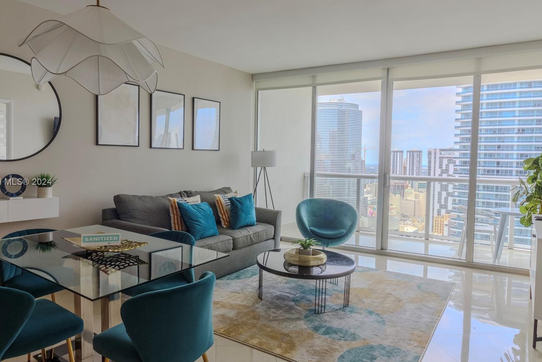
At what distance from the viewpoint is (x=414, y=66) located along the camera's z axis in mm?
5131

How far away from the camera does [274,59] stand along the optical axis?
526 centimetres

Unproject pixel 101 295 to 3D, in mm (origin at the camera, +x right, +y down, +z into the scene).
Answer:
(-720, 485, 1544)

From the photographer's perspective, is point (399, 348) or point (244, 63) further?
point (244, 63)

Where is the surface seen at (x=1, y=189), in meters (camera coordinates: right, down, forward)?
(-2.31, 0.07, 3.08)

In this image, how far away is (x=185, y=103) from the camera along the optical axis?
4970mm

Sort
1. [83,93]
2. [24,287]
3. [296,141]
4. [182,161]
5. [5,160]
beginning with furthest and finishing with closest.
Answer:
[296,141] > [182,161] > [83,93] > [5,160] > [24,287]

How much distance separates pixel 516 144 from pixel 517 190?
57cm

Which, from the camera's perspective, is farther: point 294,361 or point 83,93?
point 83,93

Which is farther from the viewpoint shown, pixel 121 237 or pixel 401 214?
pixel 401 214

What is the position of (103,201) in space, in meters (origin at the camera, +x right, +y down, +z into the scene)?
(-1.84, 0.22, 3.99)

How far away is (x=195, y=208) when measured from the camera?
4103mm

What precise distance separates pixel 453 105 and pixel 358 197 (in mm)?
1775

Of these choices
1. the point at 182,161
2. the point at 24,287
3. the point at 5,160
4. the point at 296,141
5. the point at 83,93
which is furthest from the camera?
the point at 296,141

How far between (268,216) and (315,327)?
2.20m

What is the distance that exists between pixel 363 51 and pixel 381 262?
274 centimetres

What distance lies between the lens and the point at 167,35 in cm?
414

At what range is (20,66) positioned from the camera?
10.6 ft

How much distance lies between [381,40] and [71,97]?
344 cm

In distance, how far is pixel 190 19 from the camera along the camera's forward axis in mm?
3666

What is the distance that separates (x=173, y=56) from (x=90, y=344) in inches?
142

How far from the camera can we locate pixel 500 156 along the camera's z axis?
4.73m

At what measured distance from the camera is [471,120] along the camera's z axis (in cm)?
488
